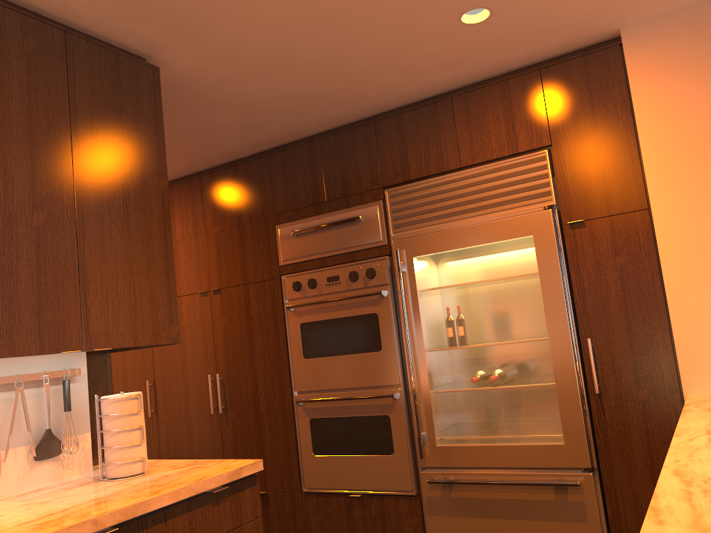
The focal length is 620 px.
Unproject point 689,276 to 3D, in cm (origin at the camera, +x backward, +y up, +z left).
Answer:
(-266, -4, -144)

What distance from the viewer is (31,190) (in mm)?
2038

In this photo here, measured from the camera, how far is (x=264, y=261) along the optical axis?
3908 millimetres

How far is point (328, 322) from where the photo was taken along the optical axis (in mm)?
3631

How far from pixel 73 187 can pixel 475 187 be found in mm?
1931

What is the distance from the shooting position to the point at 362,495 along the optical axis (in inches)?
137

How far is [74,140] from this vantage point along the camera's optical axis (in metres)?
2.21

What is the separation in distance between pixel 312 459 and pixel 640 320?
1.98 metres

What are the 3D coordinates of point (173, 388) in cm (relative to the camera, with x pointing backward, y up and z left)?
(-426, -84, 126)

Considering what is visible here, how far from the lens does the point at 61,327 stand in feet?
6.73

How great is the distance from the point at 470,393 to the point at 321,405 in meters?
0.92

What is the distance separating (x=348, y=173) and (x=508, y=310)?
123 cm

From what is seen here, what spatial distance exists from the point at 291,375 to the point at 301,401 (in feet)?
0.59

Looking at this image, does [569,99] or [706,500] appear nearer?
[706,500]

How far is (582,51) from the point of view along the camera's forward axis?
9.87 feet

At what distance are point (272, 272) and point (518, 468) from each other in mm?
1835

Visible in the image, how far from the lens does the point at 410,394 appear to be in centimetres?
334

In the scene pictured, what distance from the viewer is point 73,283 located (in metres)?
2.12

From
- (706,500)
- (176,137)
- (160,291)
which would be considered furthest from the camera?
(176,137)

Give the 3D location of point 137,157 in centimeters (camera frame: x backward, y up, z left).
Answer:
(-245, 43, 87)

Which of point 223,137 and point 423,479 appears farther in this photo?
point 223,137

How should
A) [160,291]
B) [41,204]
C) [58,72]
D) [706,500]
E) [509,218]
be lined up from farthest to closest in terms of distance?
[509,218]
[160,291]
[58,72]
[41,204]
[706,500]

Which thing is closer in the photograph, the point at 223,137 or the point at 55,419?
the point at 55,419
